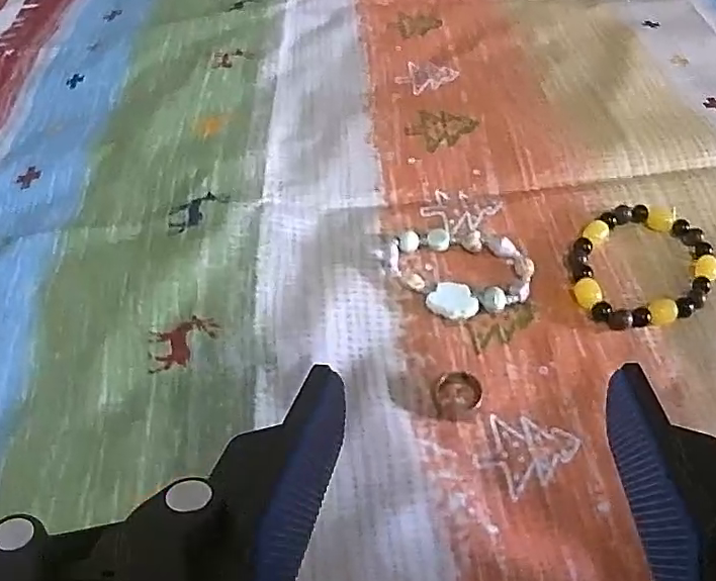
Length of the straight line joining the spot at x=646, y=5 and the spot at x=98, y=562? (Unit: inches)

21.6

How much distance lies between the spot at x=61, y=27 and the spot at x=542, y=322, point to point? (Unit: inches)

20.0

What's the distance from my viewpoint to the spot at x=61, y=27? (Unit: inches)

19.9

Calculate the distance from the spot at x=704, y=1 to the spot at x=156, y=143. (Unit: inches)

18.9

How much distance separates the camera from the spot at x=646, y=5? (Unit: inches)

17.8

